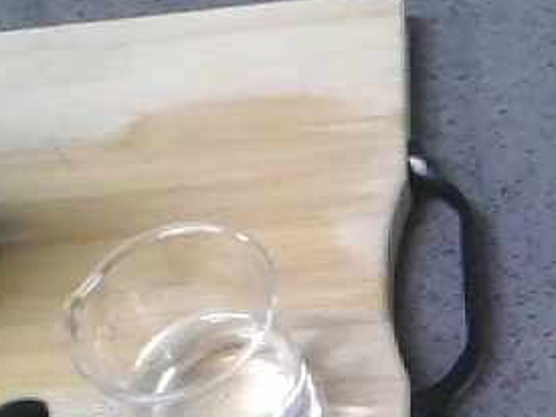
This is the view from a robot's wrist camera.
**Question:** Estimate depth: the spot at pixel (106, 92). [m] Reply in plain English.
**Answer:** 0.386 meters from the camera.

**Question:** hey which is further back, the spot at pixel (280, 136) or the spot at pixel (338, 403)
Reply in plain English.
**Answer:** The spot at pixel (280, 136) is further.

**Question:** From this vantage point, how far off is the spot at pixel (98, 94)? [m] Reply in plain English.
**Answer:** 0.388 meters, roughly.

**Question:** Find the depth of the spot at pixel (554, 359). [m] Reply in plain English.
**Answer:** It's roughly 0.285 meters from the lens.

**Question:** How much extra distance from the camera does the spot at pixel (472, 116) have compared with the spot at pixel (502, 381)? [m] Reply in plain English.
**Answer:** Depth difference is 0.074 meters.

